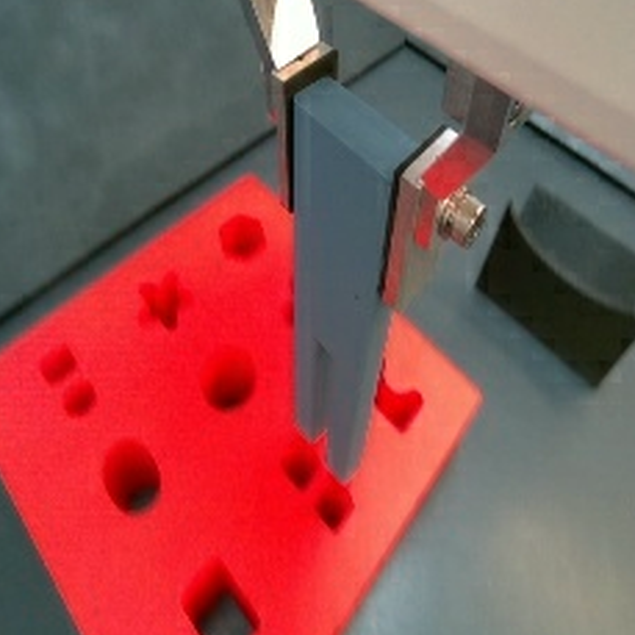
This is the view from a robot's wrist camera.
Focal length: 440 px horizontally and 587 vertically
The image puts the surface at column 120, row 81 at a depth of 379 mm.
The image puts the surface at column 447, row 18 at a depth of 72 mm.
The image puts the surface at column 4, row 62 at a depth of 328 mm.
